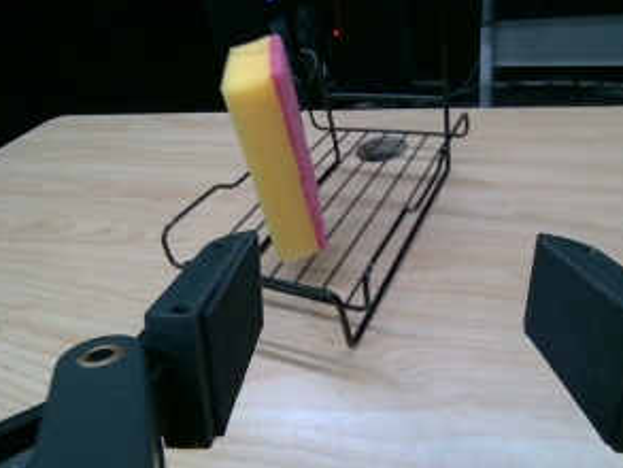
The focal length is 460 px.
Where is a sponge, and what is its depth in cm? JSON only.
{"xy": [273, 143], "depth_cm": 23.0}
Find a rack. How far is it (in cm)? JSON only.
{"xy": [354, 194], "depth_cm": 38.7}
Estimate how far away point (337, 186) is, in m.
0.402
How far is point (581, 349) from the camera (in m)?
0.083
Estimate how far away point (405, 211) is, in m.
0.340
